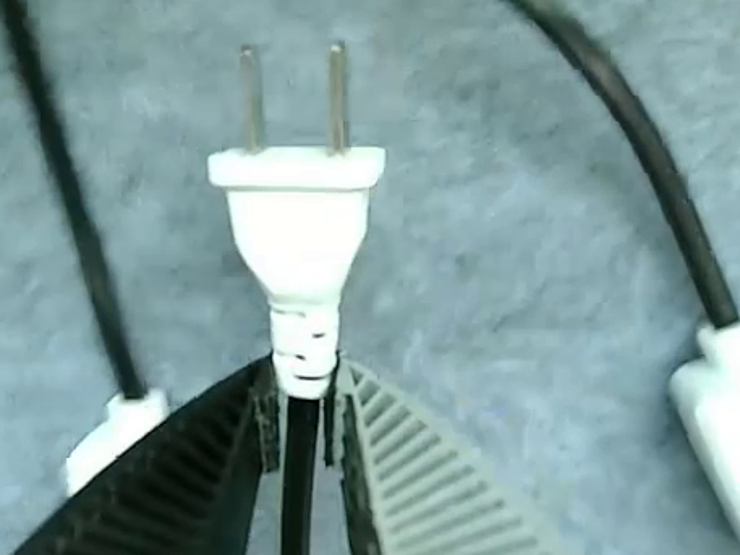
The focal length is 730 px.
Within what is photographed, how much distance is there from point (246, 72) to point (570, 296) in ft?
0.242

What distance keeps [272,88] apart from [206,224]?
0.029 m

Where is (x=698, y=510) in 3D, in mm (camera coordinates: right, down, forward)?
(68, 48, 157)

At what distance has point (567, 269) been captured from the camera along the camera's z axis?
14.1 cm

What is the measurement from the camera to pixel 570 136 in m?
0.132

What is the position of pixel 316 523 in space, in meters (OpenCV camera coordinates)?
(-0.012, 0.055, 0.163)

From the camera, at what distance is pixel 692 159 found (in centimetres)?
13.2

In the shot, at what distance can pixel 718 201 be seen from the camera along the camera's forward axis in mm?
134

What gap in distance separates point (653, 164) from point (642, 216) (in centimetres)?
1.2

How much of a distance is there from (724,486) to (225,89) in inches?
4.52

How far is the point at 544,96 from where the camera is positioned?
130 millimetres

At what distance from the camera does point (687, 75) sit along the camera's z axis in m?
0.127

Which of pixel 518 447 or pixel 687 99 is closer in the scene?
pixel 687 99

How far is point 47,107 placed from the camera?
134 millimetres

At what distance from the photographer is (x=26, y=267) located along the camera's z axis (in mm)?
144

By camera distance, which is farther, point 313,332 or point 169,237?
point 169,237

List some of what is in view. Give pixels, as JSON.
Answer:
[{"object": "white two-prong plug", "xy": [297, 204]}]
